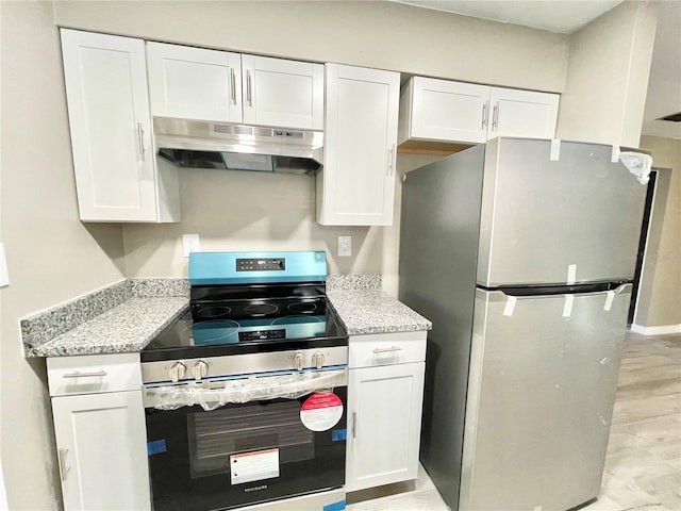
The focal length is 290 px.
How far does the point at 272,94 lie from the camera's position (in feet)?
4.42

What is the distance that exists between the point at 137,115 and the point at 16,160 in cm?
45

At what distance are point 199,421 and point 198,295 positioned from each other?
26.6 inches

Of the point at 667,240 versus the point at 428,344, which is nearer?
the point at 428,344

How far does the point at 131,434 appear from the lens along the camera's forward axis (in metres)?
1.08

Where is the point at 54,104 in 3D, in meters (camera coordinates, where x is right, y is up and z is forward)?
(-1.15, 0.61, 1.15)

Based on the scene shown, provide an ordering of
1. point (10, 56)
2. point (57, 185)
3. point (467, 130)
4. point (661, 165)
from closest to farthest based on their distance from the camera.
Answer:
point (10, 56) < point (57, 185) < point (467, 130) < point (661, 165)

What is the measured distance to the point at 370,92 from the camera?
1438mm

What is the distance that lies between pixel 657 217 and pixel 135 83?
17.5ft

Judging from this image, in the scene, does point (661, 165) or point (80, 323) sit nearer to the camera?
point (80, 323)

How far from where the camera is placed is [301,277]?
168 centimetres

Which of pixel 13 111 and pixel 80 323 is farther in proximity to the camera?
pixel 80 323

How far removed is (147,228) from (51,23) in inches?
35.8

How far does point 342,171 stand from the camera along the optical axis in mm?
1470

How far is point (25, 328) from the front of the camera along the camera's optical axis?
0.97 meters

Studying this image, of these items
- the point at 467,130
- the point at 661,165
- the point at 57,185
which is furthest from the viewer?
the point at 661,165

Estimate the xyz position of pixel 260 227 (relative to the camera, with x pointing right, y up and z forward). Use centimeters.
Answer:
(-49, 17, 174)

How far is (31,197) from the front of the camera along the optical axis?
3.39 feet

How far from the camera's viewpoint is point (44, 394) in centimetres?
106

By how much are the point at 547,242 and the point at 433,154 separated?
1008 millimetres

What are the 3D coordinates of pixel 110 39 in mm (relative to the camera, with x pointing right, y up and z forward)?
(-966, 903, 1195)

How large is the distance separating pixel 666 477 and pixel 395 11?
2.93 metres

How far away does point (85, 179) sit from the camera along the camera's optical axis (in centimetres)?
125
